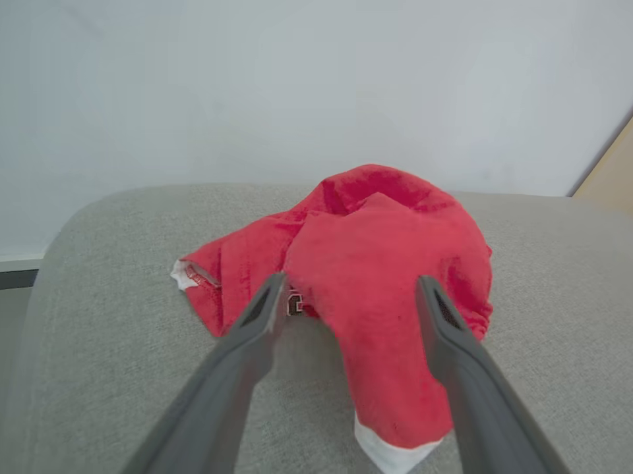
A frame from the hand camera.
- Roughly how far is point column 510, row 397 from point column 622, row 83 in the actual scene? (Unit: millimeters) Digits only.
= 1098
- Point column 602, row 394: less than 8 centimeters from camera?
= No.
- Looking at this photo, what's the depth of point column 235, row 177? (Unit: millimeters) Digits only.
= 618
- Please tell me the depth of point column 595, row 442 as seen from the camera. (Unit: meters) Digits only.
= 0.170
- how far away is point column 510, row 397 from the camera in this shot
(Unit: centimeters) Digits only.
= 5.8
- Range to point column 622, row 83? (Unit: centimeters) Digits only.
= 73.9
